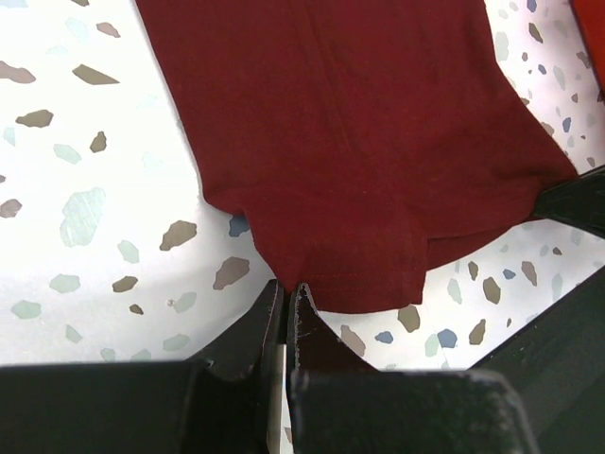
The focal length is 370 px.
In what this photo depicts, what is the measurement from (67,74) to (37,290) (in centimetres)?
9.5

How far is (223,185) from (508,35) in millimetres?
257

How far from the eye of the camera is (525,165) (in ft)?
0.788

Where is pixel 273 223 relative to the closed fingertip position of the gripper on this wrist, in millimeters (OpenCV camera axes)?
(-9, -27, 30)

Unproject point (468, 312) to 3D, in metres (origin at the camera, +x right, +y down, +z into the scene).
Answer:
(0.103, 0.053, 0.236)

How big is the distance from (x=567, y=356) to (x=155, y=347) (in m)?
0.274

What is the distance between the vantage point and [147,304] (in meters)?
0.164

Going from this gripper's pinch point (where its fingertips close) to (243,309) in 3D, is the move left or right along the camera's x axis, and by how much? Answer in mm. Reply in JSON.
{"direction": "left", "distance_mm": 24}

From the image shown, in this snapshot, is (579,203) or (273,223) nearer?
(273,223)

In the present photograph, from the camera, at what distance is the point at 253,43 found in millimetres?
194

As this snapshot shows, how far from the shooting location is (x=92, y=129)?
0.163 metres

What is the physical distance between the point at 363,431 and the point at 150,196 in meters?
0.163

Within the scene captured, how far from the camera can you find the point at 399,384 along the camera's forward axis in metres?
0.033

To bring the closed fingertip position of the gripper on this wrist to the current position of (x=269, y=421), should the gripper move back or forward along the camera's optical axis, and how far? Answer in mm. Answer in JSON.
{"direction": "back", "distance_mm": 81}

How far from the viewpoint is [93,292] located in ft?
0.512

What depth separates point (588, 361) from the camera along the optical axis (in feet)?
0.877

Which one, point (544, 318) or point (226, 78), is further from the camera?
point (544, 318)

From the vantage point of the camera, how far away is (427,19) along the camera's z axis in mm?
245

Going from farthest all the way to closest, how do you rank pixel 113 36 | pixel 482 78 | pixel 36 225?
pixel 482 78 → pixel 113 36 → pixel 36 225

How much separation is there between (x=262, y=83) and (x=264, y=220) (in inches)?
2.93

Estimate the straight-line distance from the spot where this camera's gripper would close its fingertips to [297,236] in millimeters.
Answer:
35

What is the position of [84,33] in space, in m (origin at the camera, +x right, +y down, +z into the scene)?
(-0.102, -0.090, 0.166)

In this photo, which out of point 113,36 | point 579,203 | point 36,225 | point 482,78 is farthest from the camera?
point 482,78

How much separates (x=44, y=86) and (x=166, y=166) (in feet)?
0.195

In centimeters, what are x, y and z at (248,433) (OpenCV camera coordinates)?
(-0.9, 3.2, 5.7)

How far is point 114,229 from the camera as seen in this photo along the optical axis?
0.162 m

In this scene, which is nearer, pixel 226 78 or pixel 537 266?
pixel 226 78
